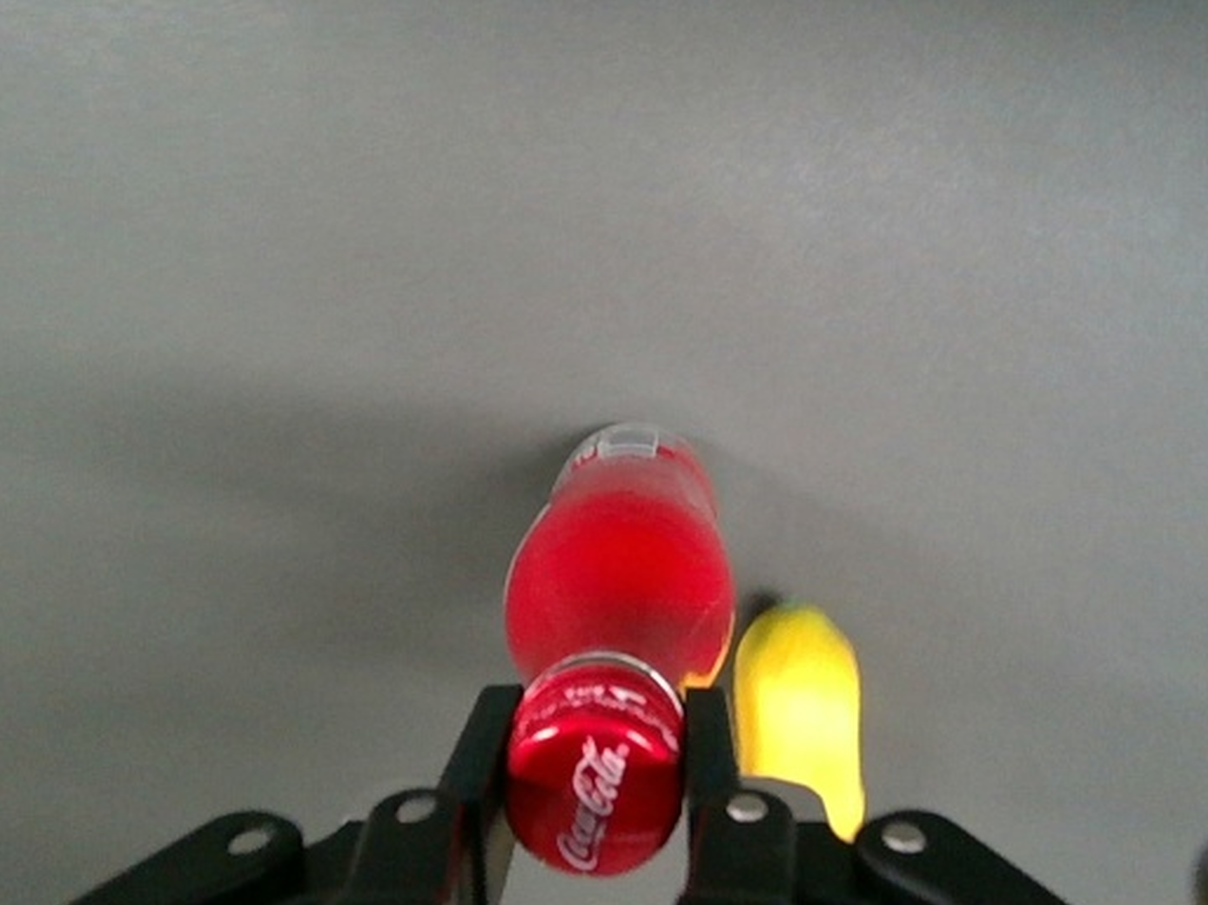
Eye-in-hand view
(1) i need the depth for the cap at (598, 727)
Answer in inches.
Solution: That's 4.8 in.
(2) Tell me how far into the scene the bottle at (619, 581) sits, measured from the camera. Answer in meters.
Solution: About 0.175 m.
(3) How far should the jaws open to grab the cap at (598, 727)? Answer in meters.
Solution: It measures about 0.024 m.
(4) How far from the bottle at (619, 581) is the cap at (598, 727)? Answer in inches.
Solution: 2.1 in
